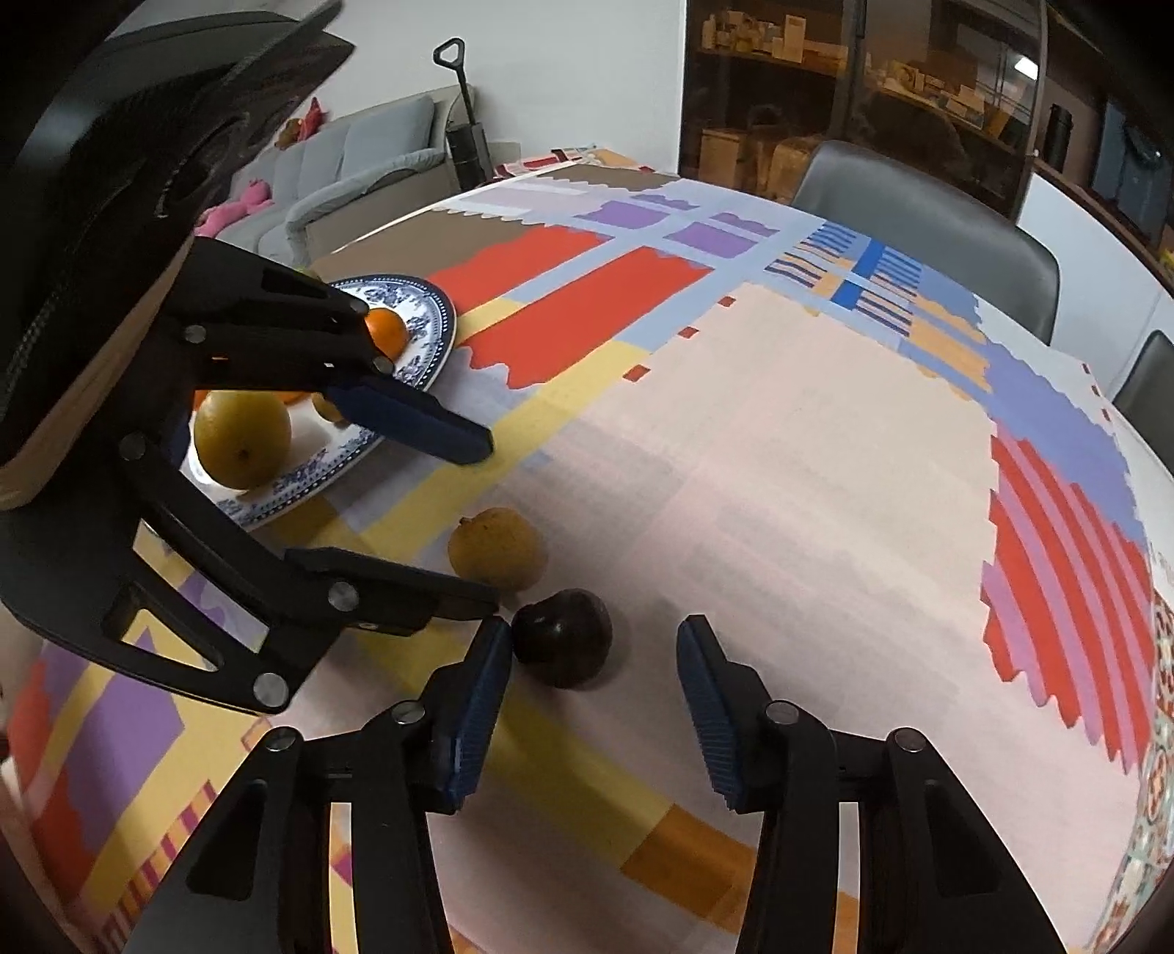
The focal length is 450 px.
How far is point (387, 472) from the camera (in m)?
0.172
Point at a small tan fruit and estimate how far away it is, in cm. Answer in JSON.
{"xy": [495, 548], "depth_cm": 12.7}
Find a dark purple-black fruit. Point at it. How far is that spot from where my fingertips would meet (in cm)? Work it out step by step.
Where the fingertips would meet: at (597, 630), depth ~ 12.9 cm
Dark purple-black fruit: at (560, 634), depth ~ 11.1 cm
Ahead = object depth - fingertip depth = 11.1 - 12.9 = -1.8 cm
Right of the fingertips ~ -1.0 cm
Down from the fingertips ~ -0.4 cm
Distance = sqrt(ahead**2 + right**2 + down**2) = sqrt((-1.8)**2 + (-1.0)**2 + (-0.4)**2) = 2.1 cm
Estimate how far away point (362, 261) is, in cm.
31.1
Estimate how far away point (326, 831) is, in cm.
5.6
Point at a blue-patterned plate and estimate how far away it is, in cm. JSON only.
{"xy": [323, 448], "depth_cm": 17.0}
